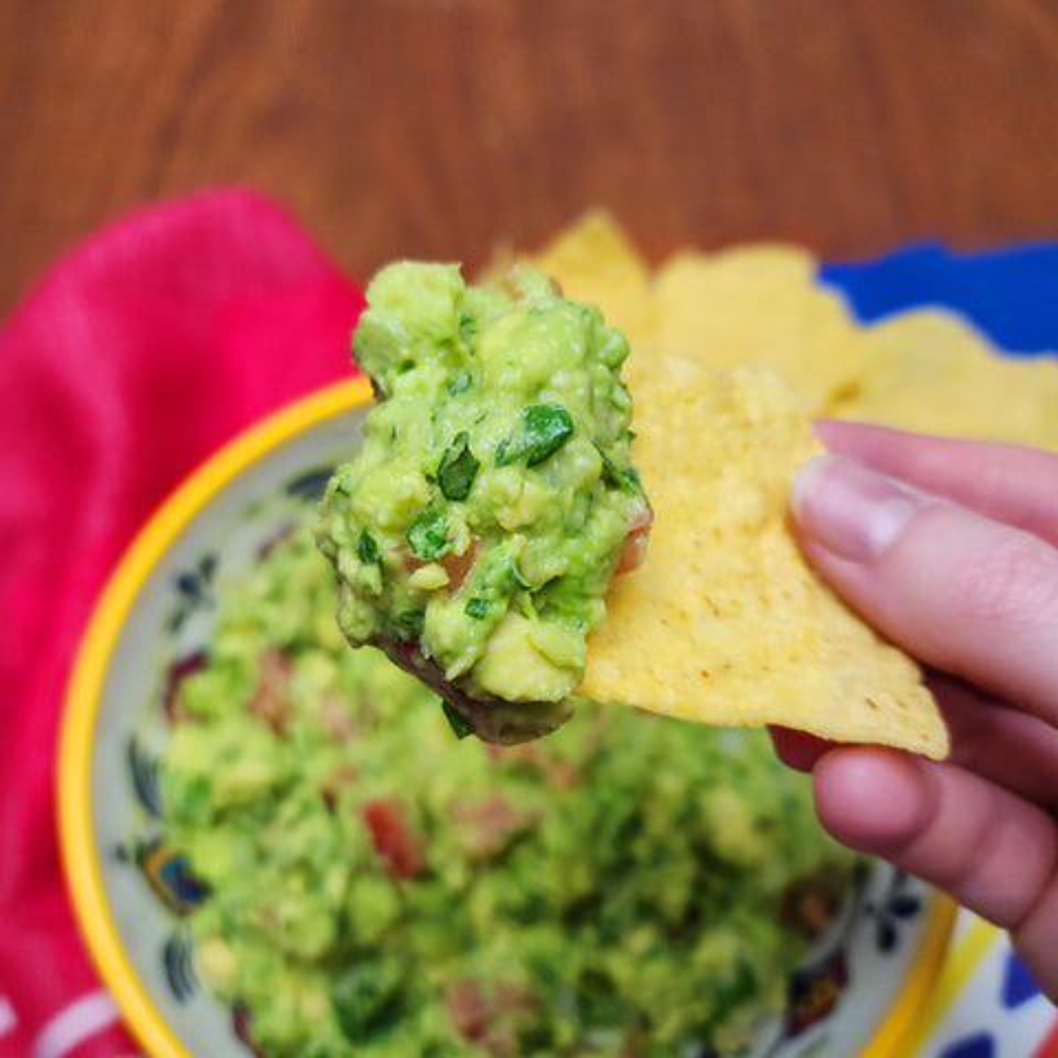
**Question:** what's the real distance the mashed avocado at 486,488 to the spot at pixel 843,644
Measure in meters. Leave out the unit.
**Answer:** 0.053

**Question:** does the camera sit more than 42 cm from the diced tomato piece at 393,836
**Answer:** No

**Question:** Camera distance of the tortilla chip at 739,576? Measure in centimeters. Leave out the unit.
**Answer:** 21.3

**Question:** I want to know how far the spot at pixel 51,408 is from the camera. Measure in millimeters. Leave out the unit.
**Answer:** 287

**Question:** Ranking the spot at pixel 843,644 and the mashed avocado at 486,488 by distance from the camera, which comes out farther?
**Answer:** spot at pixel 843,644

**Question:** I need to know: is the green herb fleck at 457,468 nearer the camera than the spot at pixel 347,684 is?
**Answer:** Yes

